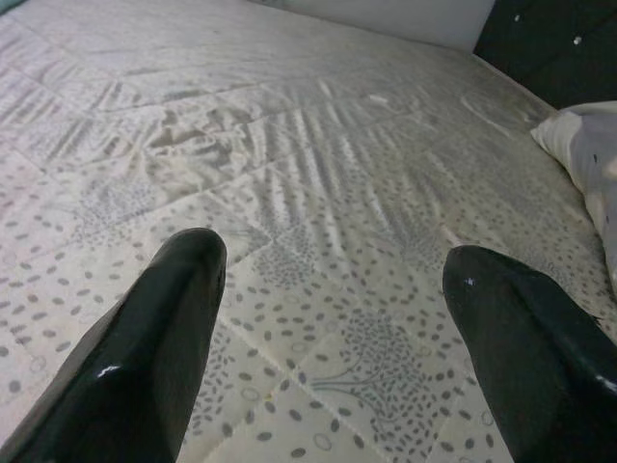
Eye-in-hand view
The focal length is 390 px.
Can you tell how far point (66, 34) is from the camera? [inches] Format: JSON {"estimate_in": 24.9}
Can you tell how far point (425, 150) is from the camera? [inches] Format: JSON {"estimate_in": 24.4}
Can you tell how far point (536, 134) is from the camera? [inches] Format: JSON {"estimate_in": 31.9}
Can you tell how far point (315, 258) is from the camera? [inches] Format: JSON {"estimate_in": 14.0}
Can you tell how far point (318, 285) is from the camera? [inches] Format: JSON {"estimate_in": 13.0}
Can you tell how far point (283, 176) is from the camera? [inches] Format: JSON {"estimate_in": 17.9}
